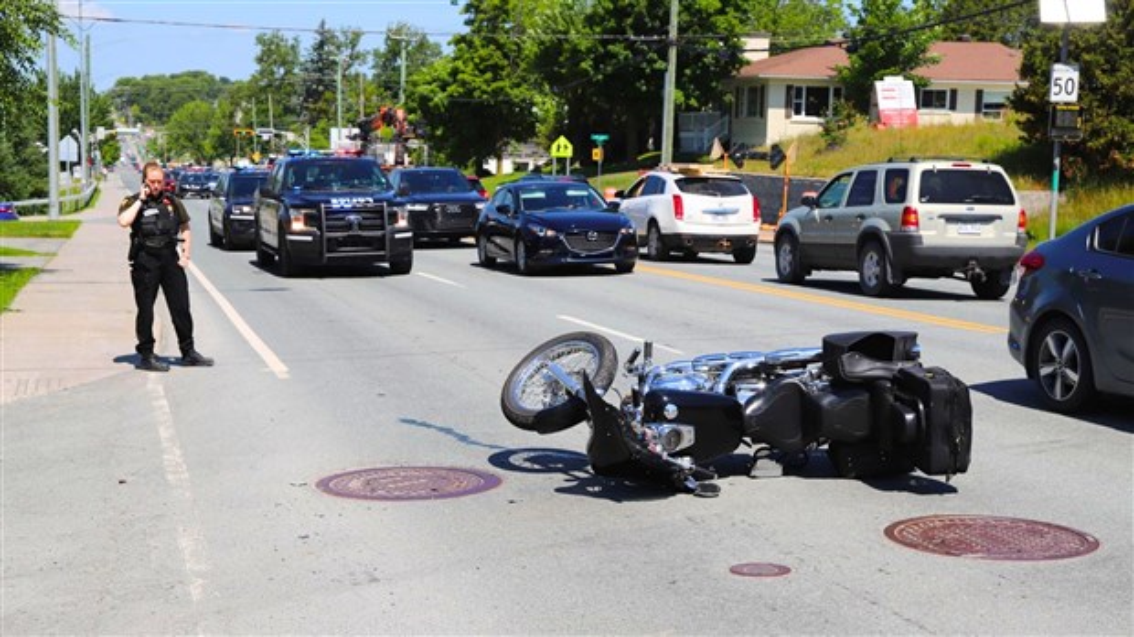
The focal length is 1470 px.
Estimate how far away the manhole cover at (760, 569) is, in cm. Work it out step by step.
Opposite edges: (729, 569), (791, 569)
Real span ≈ 28.3 cm
Apparent span = 791 - 729 = 62 px
Distance from the camera = focal length * real span / apparent span = 1470 * 28.3 / 62 = 671.0 cm
